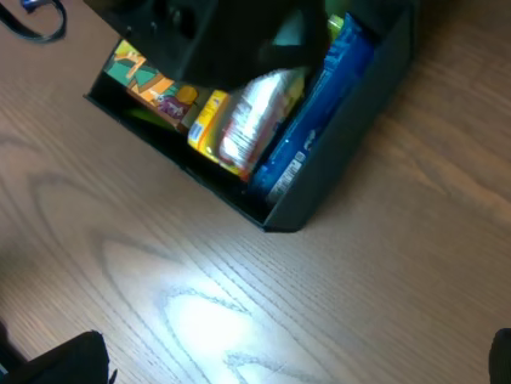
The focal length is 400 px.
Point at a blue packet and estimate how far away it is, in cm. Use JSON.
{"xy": [351, 52], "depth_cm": 30.1}
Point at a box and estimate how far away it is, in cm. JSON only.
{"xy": [287, 219], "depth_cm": 30.4}
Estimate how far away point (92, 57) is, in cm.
42.6
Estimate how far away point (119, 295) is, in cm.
39.8
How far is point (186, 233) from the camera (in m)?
0.381
